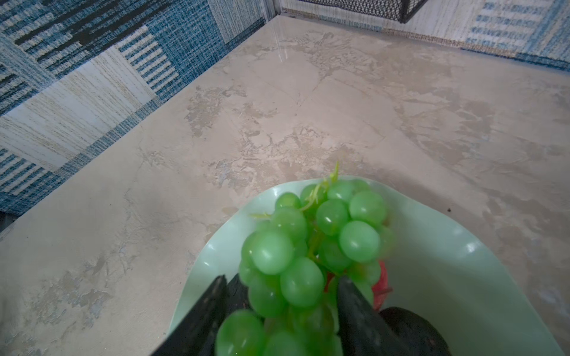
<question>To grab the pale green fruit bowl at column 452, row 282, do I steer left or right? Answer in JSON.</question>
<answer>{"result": "right"}</answer>
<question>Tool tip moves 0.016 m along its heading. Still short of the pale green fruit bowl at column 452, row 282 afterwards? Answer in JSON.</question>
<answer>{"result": true}</answer>
